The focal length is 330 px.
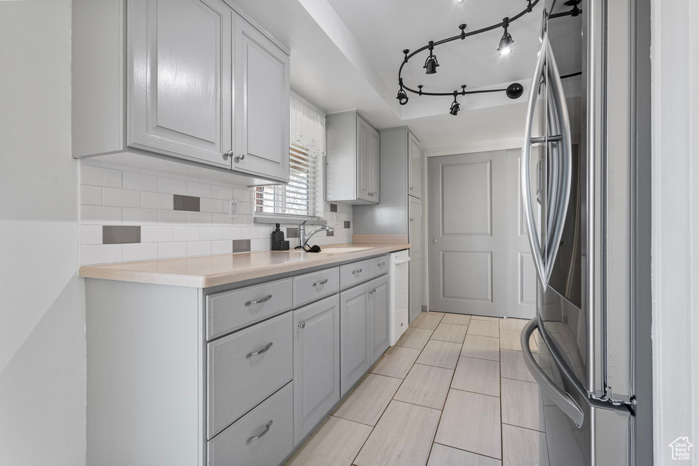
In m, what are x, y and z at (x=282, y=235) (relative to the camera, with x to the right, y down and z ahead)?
(-0.49, 0.02, 2.38)

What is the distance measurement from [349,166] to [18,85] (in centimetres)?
225

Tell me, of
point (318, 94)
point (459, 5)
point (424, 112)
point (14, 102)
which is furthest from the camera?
point (424, 112)

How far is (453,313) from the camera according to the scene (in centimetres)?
436

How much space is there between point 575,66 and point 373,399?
78.9 inches

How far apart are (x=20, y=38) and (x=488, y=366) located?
3.22 metres

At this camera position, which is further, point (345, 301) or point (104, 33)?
point (345, 301)

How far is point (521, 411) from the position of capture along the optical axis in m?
1.95

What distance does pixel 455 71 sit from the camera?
2748mm

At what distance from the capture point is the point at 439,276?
4.43 metres

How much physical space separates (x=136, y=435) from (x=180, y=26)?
1.58m

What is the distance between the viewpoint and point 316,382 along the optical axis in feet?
5.54

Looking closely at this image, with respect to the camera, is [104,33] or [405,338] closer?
[104,33]

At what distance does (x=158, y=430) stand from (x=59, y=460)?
1.51ft

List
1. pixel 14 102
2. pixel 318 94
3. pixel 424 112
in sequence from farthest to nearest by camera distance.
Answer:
pixel 424 112 → pixel 318 94 → pixel 14 102

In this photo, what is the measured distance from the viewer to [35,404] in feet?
3.84

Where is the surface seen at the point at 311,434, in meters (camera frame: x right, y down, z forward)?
(-0.20, 1.07, 1.74)

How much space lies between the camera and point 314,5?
1737 millimetres

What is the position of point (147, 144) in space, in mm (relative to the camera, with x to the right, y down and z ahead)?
(-741, -326, 1197)

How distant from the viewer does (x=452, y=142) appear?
425 cm

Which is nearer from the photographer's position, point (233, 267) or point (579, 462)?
point (579, 462)

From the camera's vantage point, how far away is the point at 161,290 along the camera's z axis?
1.11 m

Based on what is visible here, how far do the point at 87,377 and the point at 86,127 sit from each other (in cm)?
98
